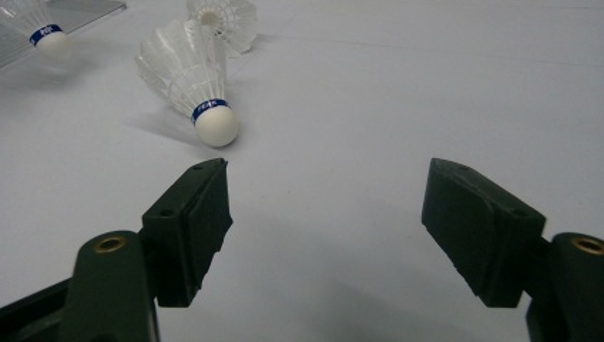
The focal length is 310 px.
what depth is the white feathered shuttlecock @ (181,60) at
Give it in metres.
Approximately 0.191 metres.
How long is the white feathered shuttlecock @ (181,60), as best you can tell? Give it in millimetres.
It measures roughly 71 millimetres.
